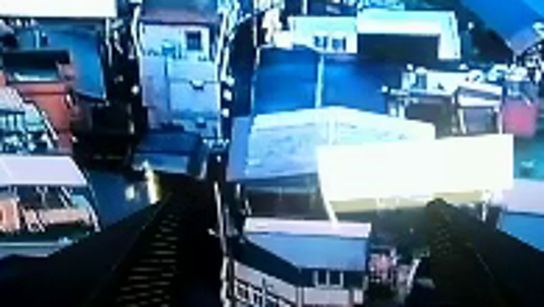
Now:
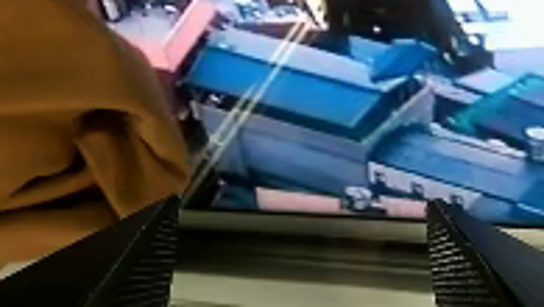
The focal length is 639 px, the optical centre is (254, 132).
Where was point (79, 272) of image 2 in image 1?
on the gripper
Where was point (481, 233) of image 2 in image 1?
on the gripper
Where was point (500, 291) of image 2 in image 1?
on the gripper
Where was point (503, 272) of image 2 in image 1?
on the gripper
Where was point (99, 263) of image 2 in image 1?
on the gripper
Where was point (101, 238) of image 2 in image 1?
on the gripper
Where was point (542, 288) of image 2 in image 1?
on the gripper
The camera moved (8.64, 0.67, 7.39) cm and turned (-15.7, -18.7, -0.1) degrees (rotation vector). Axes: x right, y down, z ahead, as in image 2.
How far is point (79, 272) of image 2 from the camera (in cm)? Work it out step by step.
In image 1: it moves with the camera, so can't triangulate
Depth ≈ 12.4 cm
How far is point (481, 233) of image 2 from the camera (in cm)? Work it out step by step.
In image 1: it moves with the camera, so can't triangulate
Depth ≈ 14.7 cm
